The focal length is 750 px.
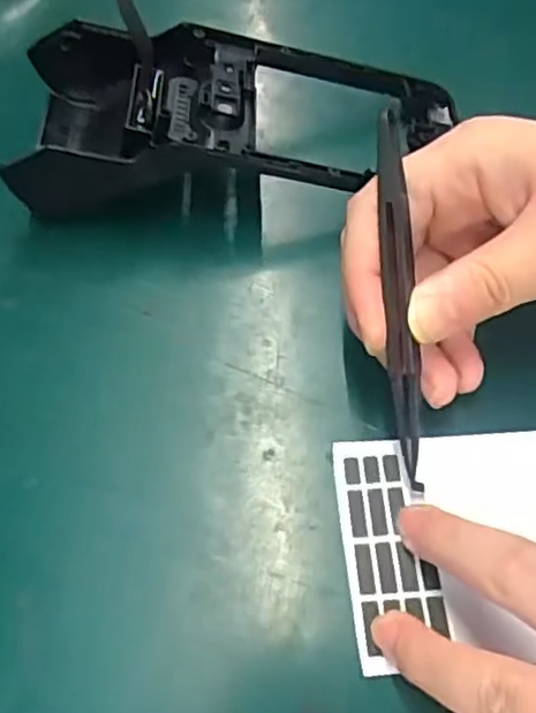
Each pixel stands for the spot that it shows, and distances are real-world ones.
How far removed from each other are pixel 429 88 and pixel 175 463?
201 millimetres

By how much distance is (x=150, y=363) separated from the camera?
268 mm

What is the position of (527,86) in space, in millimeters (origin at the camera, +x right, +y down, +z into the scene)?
(136, -141, 379)

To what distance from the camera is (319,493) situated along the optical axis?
0.805 feet

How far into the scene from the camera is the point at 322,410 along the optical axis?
0.260m

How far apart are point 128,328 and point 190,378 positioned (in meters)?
0.033

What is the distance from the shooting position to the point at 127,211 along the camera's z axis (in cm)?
28.8

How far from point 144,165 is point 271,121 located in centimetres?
10.7

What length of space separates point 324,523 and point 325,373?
0.054 meters

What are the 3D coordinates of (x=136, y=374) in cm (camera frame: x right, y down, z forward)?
(-4.6, 0.6, 26.5)

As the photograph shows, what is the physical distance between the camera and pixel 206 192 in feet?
0.929

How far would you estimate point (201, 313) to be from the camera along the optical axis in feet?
0.909

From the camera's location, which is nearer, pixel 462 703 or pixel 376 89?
pixel 462 703

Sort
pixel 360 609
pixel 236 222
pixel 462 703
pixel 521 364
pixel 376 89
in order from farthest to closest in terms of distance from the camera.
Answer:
1. pixel 376 89
2. pixel 236 222
3. pixel 521 364
4. pixel 360 609
5. pixel 462 703

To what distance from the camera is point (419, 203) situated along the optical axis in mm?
231

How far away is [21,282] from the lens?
285 millimetres

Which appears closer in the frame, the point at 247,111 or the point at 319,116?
the point at 247,111

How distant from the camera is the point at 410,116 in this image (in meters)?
0.329

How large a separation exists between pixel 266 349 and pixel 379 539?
0.077 m

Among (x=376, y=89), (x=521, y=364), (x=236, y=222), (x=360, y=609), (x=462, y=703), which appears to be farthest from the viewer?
(x=376, y=89)

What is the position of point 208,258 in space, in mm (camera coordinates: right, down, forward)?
(-23, -38, 285)

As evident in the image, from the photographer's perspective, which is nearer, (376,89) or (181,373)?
(181,373)

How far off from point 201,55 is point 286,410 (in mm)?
153
